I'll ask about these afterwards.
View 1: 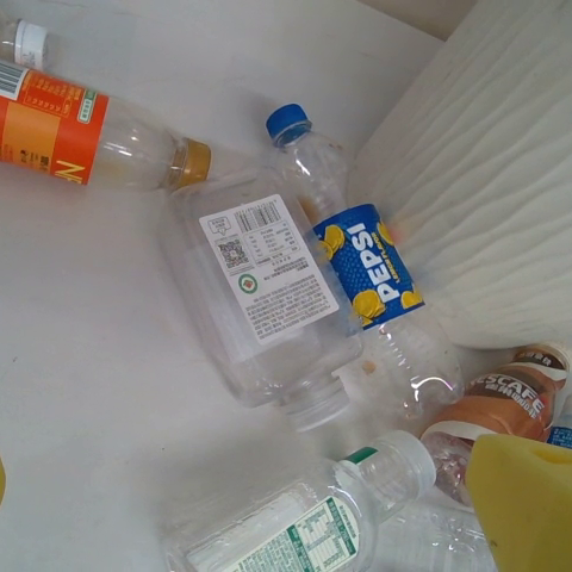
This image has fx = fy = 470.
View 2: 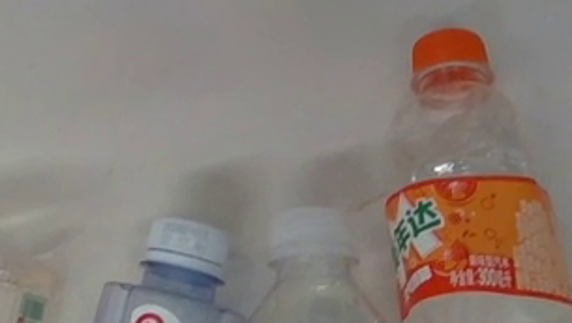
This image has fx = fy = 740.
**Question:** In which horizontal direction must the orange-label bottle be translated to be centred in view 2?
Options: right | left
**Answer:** left

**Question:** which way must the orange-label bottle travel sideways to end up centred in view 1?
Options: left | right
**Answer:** right

